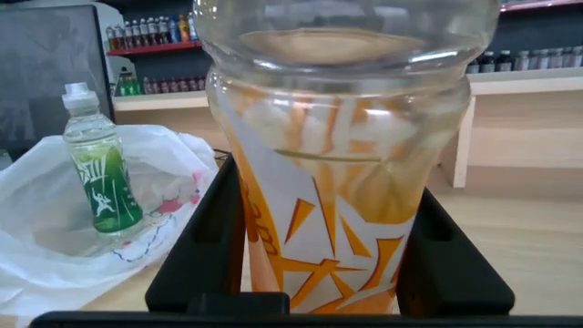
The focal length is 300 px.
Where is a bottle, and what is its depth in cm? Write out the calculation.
Location: (89, 136)
Opposite edges: (73, 84), (125, 238)
Size in the image = √((125 − 73)² + (238 − 84)²) = 163 px
True size ≈ 23.1 cm
Depth = focal length × true size ÷ size in the image = 300 × 23.1 ÷ 163 = 42.5 cm
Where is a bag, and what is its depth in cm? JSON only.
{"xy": [61, 268], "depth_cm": 36.9}
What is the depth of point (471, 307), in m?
0.065
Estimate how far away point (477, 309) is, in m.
0.065
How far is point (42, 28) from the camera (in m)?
0.612
